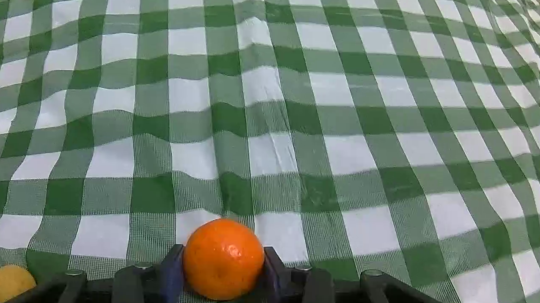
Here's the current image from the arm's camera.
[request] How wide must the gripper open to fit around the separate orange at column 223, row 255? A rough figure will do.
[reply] 0.03 meters
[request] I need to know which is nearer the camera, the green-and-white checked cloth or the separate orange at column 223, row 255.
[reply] the separate orange
